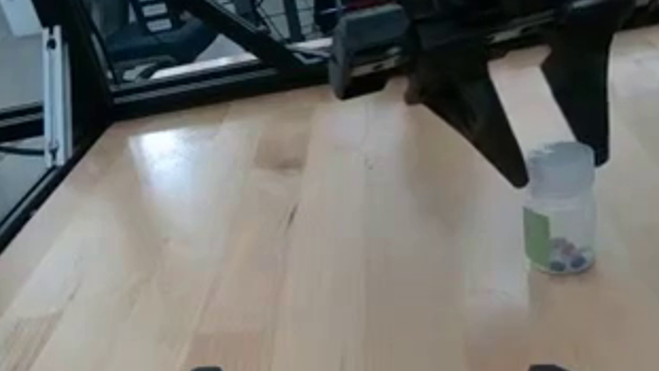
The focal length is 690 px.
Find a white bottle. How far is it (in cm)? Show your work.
Location: (560, 202)
Opposite edges: (560, 143), (560, 274)
Size in pixels = 274 - 143 = 131 px
Actual size ~ 6.7 cm
Distance from the camera = focal length * actual size / size in pixels = 690 * 6.7 / 131 = 35.3 cm
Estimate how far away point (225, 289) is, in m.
0.41
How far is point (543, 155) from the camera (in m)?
0.34
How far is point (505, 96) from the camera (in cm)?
58.1
